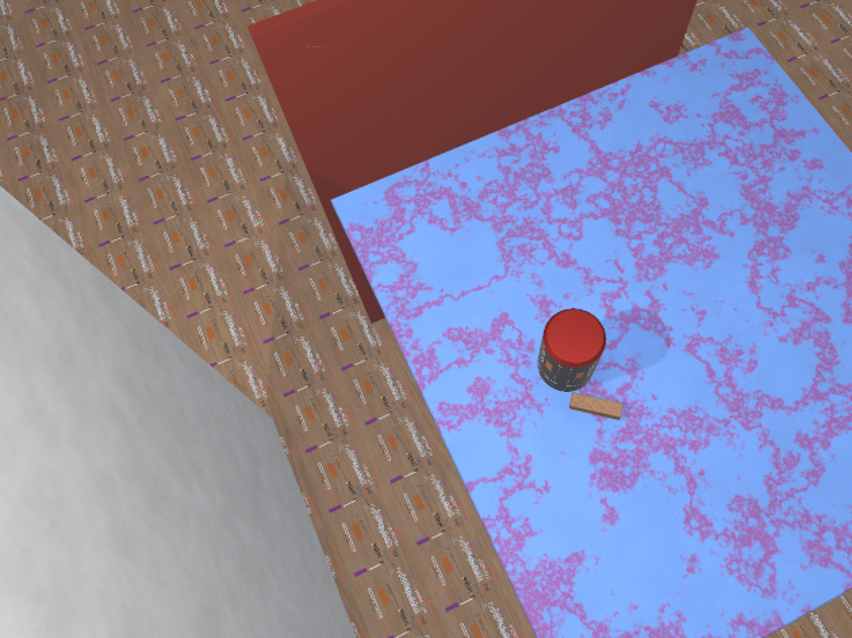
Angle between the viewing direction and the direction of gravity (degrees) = 23 degrees
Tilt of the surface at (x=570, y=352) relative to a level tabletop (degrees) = 0 degrees
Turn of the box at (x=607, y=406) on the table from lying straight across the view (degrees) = 15 degrees
